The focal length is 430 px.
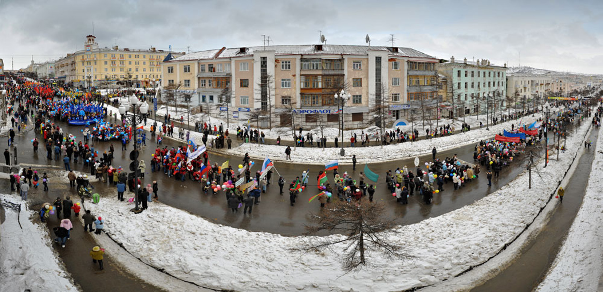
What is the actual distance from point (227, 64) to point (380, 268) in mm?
47475

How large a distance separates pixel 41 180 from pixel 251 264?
1597 centimetres

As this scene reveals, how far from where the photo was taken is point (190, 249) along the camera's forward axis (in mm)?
16844

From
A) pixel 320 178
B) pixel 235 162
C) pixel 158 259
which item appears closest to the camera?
pixel 158 259

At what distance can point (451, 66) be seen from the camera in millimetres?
72062

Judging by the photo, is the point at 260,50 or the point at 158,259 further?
the point at 260,50

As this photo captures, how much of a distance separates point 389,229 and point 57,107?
44104 mm

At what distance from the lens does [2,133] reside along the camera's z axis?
1491 inches

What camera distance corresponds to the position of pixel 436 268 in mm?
16047

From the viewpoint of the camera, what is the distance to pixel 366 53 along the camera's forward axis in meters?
56.1

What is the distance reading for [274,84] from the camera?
5409cm

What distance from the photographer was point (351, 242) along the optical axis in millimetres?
16500

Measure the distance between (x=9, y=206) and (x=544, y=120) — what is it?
68628 mm

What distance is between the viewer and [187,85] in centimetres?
6462

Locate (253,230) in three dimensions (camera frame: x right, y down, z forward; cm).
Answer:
(-214, 377, 1930)

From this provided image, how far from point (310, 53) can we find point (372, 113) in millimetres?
11117

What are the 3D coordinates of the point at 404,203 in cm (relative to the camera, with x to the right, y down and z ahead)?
(559, 310, 2333)

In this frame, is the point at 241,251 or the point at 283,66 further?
the point at 283,66

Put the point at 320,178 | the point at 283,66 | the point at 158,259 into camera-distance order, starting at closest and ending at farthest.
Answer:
the point at 158,259
the point at 320,178
the point at 283,66

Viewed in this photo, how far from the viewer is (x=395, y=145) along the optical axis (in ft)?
128

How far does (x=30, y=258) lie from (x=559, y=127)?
160ft

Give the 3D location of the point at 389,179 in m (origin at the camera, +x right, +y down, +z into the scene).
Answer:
(5.42, 2.08, 26.47)

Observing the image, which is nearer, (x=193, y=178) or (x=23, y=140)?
(x=193, y=178)
